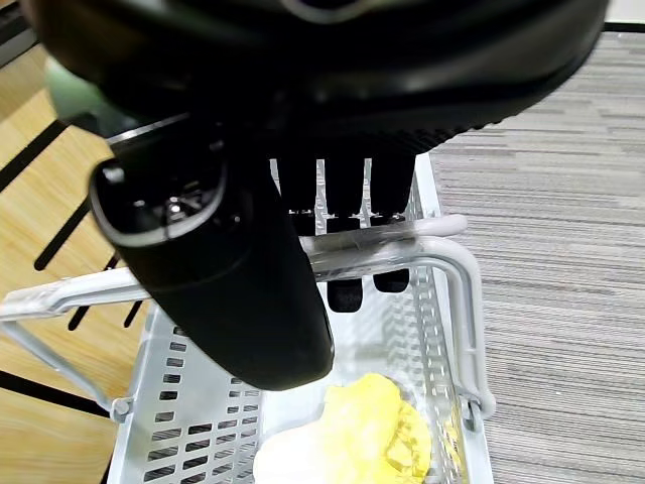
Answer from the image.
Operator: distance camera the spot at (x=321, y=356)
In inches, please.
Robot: 3.4
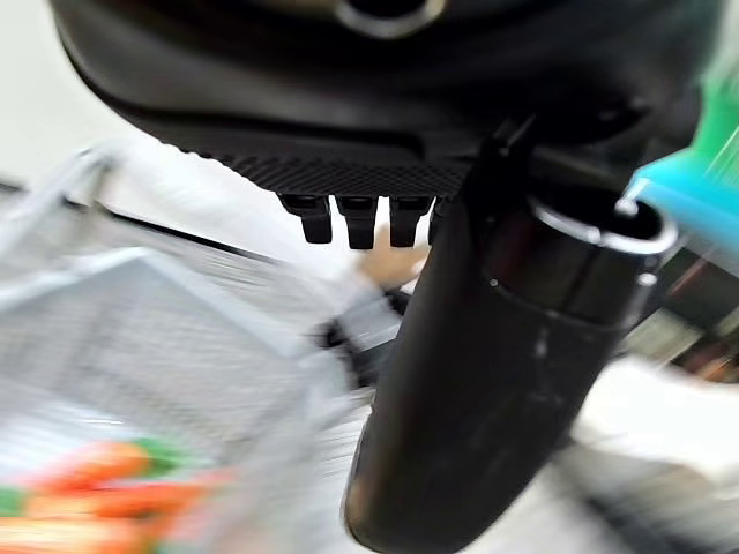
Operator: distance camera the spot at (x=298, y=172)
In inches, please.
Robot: 2.9
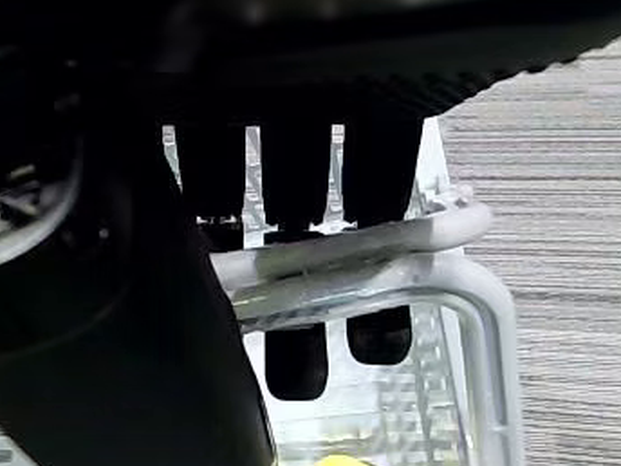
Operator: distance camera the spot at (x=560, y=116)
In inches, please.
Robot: 36.6
